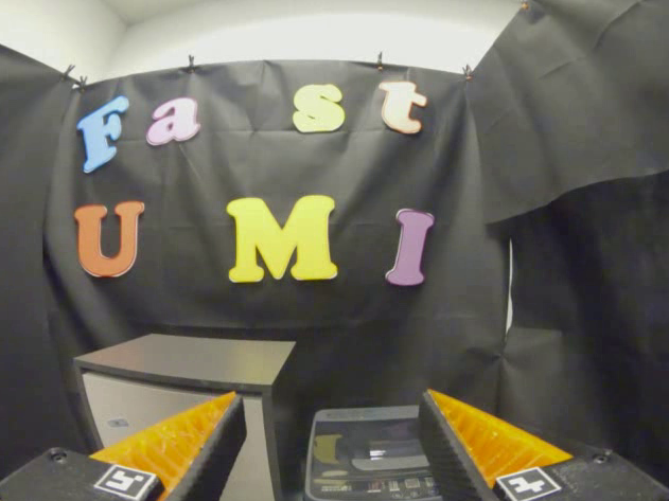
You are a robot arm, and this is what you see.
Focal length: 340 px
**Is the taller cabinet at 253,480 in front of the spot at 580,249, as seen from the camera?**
Yes

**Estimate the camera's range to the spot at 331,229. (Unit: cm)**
98.7 cm

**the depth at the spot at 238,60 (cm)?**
99.5 cm

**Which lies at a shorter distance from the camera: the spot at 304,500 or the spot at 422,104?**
The spot at 304,500

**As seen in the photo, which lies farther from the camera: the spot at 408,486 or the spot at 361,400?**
The spot at 361,400

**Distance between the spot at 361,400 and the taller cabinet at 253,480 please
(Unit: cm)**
57.8 cm

